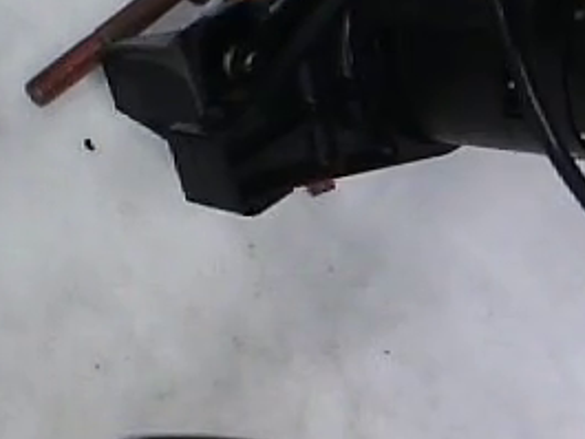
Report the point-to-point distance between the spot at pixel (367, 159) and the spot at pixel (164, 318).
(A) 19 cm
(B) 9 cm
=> B
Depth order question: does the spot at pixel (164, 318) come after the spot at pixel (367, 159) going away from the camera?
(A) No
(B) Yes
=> B
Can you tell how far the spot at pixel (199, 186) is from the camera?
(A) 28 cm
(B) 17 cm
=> A
